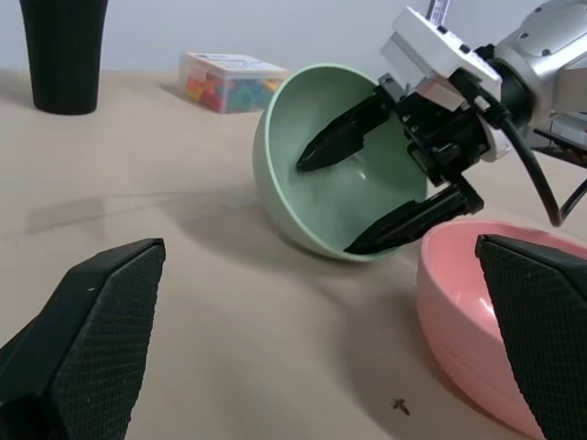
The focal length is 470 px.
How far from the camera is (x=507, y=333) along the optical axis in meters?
0.09

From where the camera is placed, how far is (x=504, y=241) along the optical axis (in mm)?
96

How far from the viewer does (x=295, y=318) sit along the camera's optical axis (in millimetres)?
260

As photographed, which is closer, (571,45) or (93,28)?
(571,45)

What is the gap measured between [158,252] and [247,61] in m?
0.60

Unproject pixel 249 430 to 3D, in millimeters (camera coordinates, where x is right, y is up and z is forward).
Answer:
(-18, -85, 191)

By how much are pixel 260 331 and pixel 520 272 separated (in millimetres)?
176

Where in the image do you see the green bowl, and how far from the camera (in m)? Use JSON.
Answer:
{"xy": [312, 207], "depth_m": 0.332}

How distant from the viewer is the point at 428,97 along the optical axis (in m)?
0.26

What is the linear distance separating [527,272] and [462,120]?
20.1 cm

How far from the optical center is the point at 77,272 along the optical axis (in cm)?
7.6

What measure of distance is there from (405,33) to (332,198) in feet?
0.43

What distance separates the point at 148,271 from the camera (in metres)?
0.09

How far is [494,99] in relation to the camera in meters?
0.23

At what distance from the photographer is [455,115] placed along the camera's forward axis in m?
0.27

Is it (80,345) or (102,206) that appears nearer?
(80,345)

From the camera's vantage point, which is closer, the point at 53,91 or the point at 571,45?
the point at 571,45

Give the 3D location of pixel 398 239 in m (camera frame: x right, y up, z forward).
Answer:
(0.066, -0.012, 0.298)
